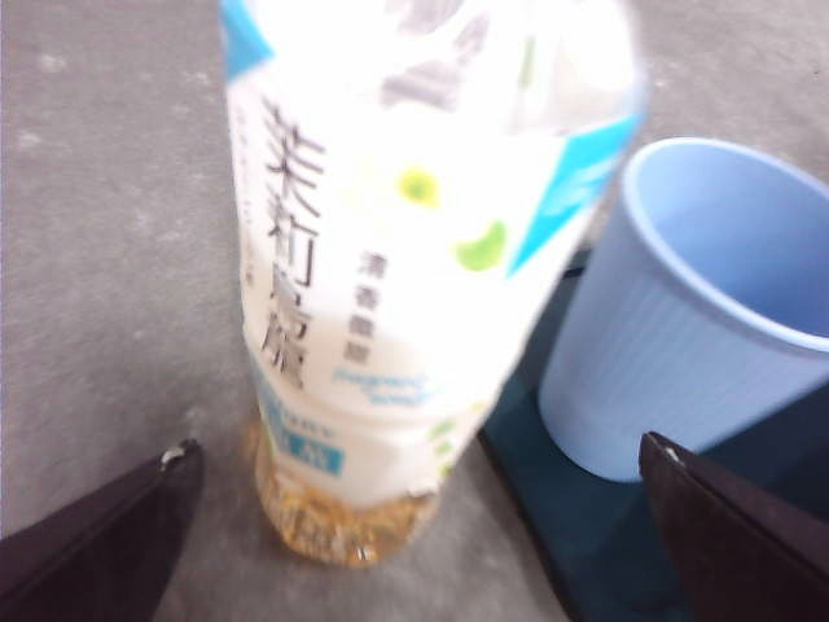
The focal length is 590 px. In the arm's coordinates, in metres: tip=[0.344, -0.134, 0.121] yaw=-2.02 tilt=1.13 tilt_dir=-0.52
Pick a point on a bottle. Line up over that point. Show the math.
Bottle: pixel (430, 145)
Where the gripper would land: (429, 453)
Gap right in the image ~ -0.010 m
Gap up in the image ~ -0.002 m
Image right, in the arm's axes = (cos(yaw), sin(yaw)) = (cos(-2.02), sin(-2.02)) = (-0.434, -0.901)
Image up, in the arm's axes = (-sin(yaw), cos(yaw)) = (0.901, -0.434)
Move = gap right * image right + gap up * image up = -0.010 * (-0.434, -0.901) + (-0.002) * (0.901, -0.434) = (0.003, 0.010) m
Target = tip + move = (0.344, -0.134) + (0.003, 0.010) = (0.347, -0.124) m
Length of the move = sqrt(0.003**2 + 0.010**2) = 0.010 m
Lined up to begin with (within 0.02 m)? 0.010 < 0.02, so yes
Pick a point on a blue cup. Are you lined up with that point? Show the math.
Blue cup: pixel (694, 331)
Where the gripper would land: (429, 453)
Gap right in the image ~ 0.069 m
Gap up in the image ~ 0.038 m
Image right, in the arm's axes = (cos(yaw), sin(yaw)) = (cos(-2.02), sin(-2.02)) = (-0.434, -0.901)
Image up, in the arm's axes = (-sin(yaw), cos(yaw)) = (0.901, -0.434)
Move = gap right * image right + gap up * image up = 0.069 * (-0.434, -0.901) + 0.038 * (0.901, -0.434) = (0.004, -0.079) m
Target = tip + move = (0.344, -0.134) + (0.004, -0.079) = (0.348, -0.213) m
Length of the move = sqrt(0.004**2 + (-0.079)**2) = 0.079 m
Lined up (within 0.02 m)? 0.079 >= 0.02, so no
